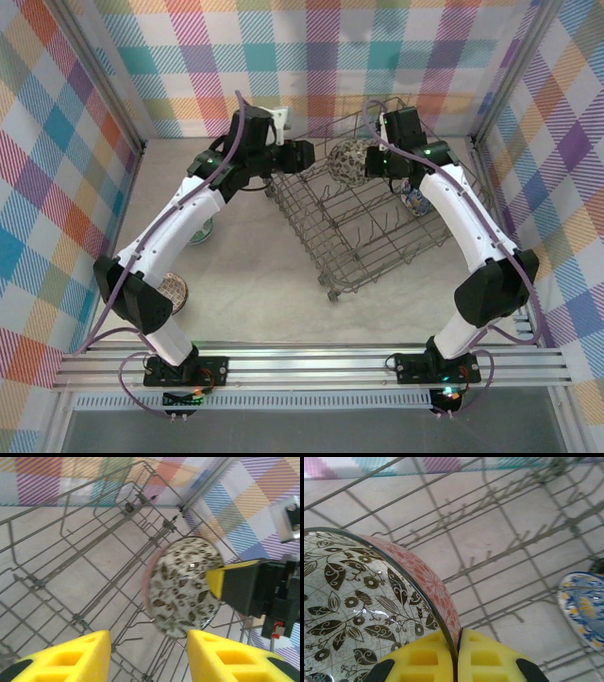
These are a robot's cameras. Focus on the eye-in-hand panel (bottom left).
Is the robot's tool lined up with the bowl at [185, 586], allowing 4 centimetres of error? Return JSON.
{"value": false}
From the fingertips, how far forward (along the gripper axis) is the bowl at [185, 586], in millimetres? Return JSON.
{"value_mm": 144}
